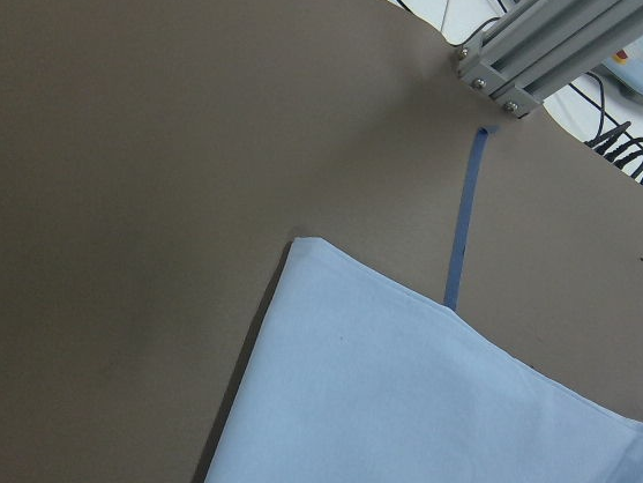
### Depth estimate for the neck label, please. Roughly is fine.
This image doesn't seem to have a neck label in it.

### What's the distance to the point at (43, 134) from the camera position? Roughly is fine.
25 cm or so.

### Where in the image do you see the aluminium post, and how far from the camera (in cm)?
(555, 39), 35 cm

